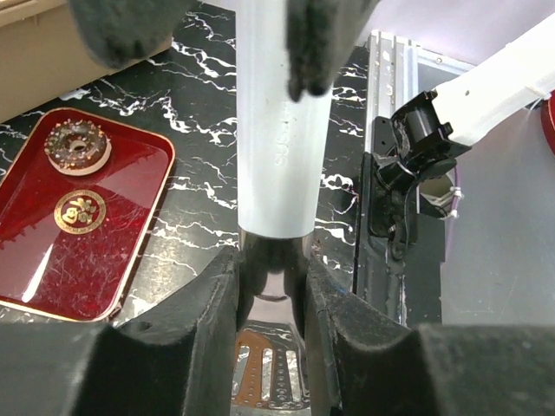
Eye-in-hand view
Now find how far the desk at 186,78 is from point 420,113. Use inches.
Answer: 12.9
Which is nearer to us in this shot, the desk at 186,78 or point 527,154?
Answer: desk at 186,78
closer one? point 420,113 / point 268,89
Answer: point 268,89
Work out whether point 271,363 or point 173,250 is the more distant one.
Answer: point 173,250
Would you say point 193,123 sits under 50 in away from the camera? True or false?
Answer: true
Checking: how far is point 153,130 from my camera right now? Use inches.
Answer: 19.7
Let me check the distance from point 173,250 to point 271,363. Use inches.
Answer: 13.3
